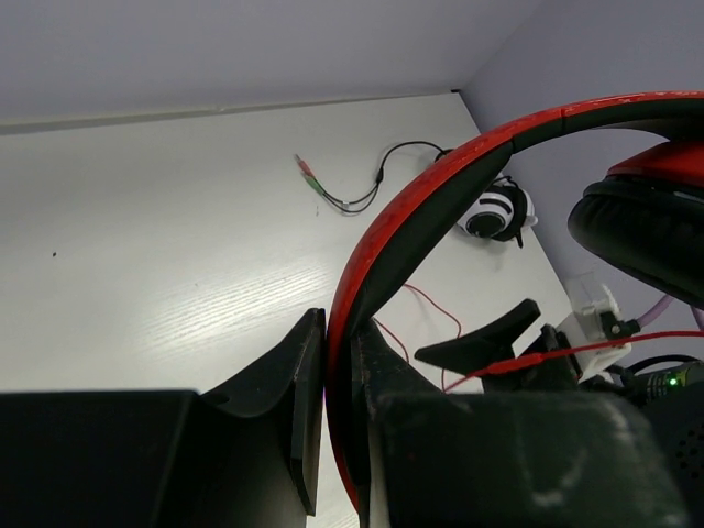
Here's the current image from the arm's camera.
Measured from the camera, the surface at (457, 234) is 0.77 m away.
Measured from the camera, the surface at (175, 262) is 0.54 m away.
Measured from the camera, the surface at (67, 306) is 0.47 m away.
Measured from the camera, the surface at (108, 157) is 0.55 m away.
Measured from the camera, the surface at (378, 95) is 0.82 m away.
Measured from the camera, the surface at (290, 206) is 0.64 m away.
